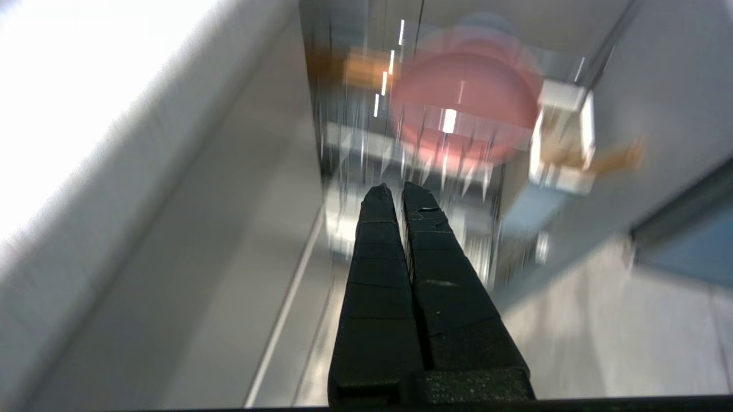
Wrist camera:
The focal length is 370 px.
Is the camera closer to point (574, 19) than to point (672, 365)? (yes/no)
yes
How far back from the lens is point (696, 324)? [millimeters]
924
Find out if point (534, 350) is farther than 2000 mm from the camera
(yes/no)
no
Please report the distance between the lens and point (662, 340). [millimeters]
901
Say how far point (674, 359) is from point (662, 340). [millimeters]
44
Find the distance between point (696, 324) and point (574, 19). [millimeters]
846
Camera-to-point (558, 304) range? [millimeters]
926
